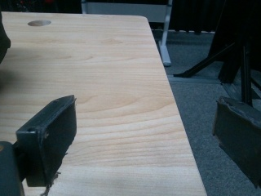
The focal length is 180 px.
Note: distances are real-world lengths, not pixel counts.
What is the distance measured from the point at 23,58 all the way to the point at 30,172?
25.2cm

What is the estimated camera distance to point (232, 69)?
125.4 cm

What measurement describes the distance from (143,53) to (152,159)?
19.6 centimetres

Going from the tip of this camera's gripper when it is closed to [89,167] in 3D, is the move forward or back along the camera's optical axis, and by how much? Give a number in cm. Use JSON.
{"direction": "forward", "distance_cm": 2.1}

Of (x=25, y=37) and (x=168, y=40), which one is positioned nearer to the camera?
(x=25, y=37)

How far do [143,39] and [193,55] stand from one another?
147.7 centimetres

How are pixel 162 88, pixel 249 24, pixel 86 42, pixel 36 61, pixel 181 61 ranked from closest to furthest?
1. pixel 162 88
2. pixel 36 61
3. pixel 86 42
4. pixel 249 24
5. pixel 181 61

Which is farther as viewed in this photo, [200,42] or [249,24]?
[200,42]

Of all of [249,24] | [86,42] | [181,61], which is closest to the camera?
[86,42]

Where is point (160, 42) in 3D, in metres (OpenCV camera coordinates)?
(0.307, -0.577, 1.833)

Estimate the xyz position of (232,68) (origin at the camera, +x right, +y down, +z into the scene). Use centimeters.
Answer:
(71.8, -20.3, 125.1)

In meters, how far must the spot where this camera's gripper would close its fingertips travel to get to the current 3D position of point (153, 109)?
0.078

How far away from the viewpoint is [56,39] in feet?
1.077

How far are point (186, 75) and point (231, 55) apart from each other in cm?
32.0

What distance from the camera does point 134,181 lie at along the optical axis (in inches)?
5.01

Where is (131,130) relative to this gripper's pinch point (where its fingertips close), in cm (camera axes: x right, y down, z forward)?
(-0.5, 2.3, 5.2)

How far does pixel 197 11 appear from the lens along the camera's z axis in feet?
6.561

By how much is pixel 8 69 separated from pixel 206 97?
1162mm

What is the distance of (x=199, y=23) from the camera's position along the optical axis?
208.8cm

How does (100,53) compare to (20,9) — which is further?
(20,9)

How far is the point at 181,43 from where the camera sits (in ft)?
6.257

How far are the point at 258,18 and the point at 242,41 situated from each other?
0.141 metres

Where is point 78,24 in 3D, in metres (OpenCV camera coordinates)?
(-0.117, -0.165, 0.398)

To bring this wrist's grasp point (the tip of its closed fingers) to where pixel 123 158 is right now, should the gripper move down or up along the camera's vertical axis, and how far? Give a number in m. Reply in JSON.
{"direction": "down", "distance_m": 0.042}

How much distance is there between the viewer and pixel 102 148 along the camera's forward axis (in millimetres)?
147

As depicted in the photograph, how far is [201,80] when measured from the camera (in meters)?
1.339

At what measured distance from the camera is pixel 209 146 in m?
0.878
